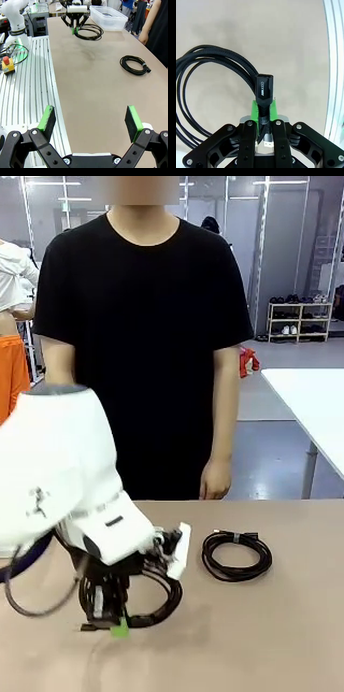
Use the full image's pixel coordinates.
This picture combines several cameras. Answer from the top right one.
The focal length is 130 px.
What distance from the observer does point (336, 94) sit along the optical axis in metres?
0.389

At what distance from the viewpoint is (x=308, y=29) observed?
0.654 feet

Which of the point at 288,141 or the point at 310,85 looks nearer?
the point at 288,141

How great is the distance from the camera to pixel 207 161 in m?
0.073

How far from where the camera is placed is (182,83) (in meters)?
0.246

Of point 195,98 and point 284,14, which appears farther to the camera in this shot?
point 195,98

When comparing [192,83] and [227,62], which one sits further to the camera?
[192,83]

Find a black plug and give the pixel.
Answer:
[264,89]

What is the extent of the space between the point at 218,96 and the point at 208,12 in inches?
6.59

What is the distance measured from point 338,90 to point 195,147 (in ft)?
1.451

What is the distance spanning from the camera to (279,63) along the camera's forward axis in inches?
8.81

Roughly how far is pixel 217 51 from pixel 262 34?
103 millimetres

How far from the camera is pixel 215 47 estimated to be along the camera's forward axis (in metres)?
0.135

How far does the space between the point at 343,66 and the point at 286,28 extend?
0.279 meters

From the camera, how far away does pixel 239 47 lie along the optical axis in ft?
0.716

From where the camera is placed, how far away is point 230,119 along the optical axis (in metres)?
0.271

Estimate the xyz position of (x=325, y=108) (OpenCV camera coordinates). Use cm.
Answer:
(14.3, 5.3, 24.8)

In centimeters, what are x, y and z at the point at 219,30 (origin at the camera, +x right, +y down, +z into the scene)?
(-7.4, -9.7, 20.9)
